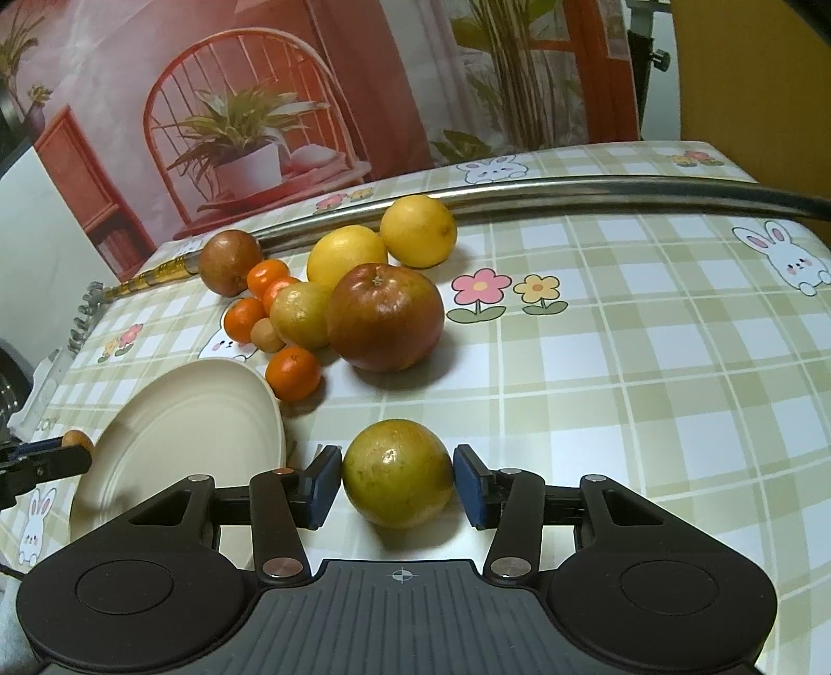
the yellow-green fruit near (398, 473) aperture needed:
40 millimeters
